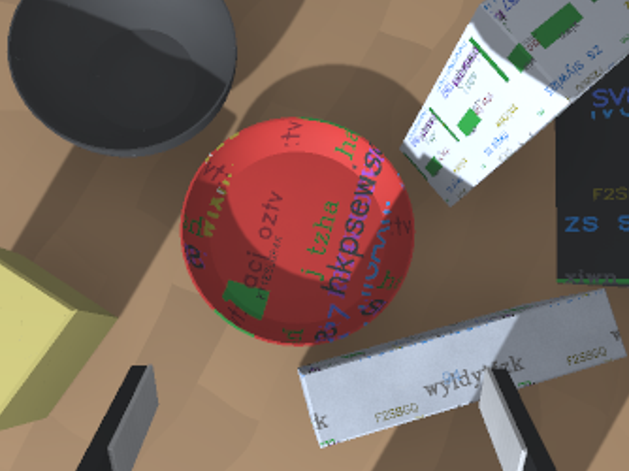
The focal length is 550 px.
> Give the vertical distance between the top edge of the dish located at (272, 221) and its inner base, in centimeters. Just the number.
1.7
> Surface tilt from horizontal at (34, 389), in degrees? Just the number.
90
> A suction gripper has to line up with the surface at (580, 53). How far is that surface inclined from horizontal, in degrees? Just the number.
0
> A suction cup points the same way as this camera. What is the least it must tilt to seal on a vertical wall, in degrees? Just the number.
78
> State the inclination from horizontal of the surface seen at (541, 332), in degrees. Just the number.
0
